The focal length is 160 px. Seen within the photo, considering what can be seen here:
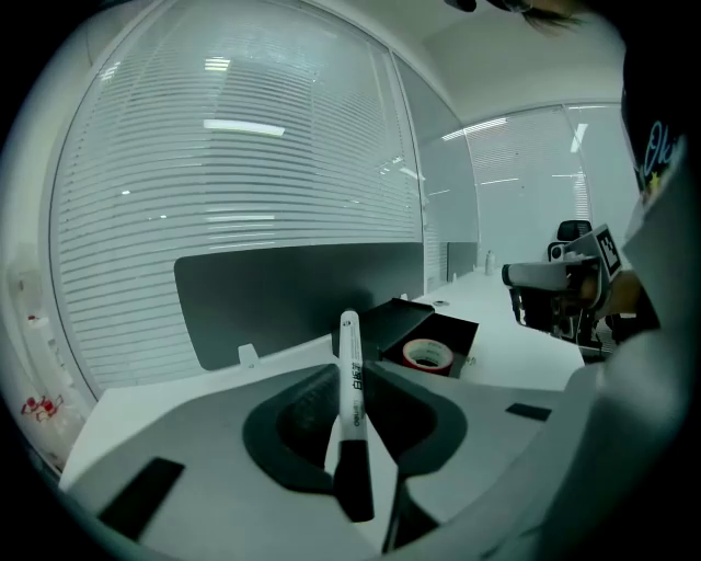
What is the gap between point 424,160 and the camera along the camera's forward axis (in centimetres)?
70.1

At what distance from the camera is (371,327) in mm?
344

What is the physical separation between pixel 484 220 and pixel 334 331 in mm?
1879

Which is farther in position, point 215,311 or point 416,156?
point 416,156

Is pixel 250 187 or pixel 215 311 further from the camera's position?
pixel 250 187

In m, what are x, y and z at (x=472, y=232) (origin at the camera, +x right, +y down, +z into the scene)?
(1.104, -0.399, 1.239)

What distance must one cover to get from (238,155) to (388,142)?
569 millimetres

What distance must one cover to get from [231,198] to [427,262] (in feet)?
2.565

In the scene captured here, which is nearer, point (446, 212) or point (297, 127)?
point (297, 127)

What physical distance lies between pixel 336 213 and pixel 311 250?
0.511 ft

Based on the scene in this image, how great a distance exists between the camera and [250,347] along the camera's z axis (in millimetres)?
307

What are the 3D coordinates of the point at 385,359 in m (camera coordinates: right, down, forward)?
(0.061, 0.135, 0.252)

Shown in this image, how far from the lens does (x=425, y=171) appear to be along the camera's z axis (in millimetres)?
709

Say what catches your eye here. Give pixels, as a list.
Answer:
- marker [351, 384]

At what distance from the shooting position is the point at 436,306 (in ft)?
1.979

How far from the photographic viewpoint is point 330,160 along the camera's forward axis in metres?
0.421

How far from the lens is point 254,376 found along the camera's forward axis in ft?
0.921

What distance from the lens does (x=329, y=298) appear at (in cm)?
41.4
